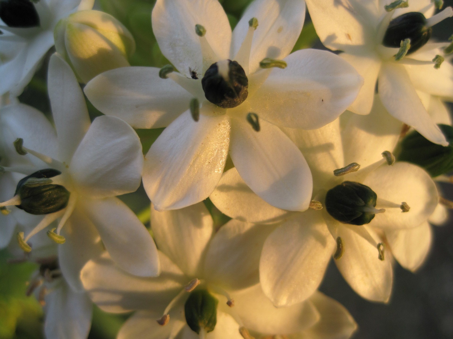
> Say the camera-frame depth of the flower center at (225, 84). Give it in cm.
7.2
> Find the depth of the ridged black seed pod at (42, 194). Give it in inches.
3.1
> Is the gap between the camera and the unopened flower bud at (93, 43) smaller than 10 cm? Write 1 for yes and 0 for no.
1
